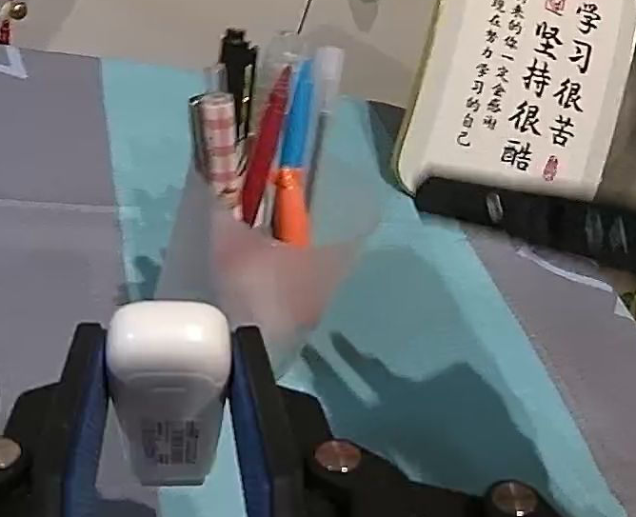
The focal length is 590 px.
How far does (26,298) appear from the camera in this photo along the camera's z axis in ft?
0.80

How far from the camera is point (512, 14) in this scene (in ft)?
1.37

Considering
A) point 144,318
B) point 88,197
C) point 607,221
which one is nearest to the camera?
point 144,318

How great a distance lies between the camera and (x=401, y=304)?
0.35 m

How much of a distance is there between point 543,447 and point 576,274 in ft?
0.66

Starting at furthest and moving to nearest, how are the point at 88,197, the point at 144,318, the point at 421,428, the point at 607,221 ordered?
the point at 88,197 > the point at 421,428 > the point at 607,221 > the point at 144,318

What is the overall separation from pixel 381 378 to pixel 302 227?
104 mm

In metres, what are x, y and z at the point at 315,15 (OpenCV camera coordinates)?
(0.006, -0.297, 0.680)

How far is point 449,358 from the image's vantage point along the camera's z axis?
33.2 cm

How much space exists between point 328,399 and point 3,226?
0.19 meters

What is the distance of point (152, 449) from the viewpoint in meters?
0.13

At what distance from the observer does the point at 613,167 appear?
3.190 feet

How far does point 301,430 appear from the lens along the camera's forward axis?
9.5cm

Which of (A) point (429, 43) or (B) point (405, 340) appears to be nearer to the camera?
(B) point (405, 340)

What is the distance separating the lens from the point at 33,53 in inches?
15.82

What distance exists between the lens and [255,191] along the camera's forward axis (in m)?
0.22

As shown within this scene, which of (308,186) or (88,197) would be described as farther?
(88,197)

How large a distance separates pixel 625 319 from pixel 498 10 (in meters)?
0.27

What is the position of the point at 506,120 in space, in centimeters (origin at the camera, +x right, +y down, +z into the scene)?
(15.4, -10.4, 44.1)

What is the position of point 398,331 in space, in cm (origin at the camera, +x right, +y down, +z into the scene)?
(4.7, 4.2, 33.1)

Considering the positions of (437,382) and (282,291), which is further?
(437,382)

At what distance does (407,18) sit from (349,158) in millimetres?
364

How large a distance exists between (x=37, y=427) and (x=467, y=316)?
0.32 m
